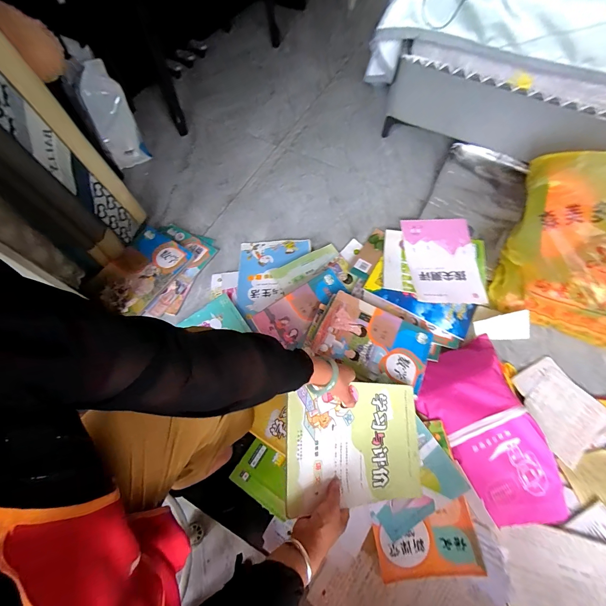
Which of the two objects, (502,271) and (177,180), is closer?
(502,271)

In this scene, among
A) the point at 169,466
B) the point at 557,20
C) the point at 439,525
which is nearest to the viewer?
the point at 169,466

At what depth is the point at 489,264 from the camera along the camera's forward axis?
0.868 meters

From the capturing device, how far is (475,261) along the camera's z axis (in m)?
0.867

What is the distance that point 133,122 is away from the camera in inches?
39.43

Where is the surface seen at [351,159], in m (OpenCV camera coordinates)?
(0.170, -0.498, 1.063)

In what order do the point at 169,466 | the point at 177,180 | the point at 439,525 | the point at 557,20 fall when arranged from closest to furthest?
the point at 169,466, the point at 439,525, the point at 557,20, the point at 177,180

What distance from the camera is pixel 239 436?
633 mm

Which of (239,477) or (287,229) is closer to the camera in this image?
(239,477)

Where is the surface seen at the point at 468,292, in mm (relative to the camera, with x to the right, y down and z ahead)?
(447, -29, 827)

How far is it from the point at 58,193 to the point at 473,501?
1.052 meters

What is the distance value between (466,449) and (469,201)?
73.8 cm

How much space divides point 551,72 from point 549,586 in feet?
3.663

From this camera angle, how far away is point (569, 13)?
2.144 feet

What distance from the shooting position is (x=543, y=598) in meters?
0.568

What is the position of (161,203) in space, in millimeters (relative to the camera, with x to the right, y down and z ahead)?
(-467, -328, 1006)

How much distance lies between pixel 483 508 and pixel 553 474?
0.163 m

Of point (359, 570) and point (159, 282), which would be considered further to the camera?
point (159, 282)

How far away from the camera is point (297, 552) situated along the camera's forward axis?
0.407m

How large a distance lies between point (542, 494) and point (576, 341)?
16.78 inches

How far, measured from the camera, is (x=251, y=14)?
159.5 centimetres

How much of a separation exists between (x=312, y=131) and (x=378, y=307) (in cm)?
75.0

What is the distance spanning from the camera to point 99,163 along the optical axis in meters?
0.738
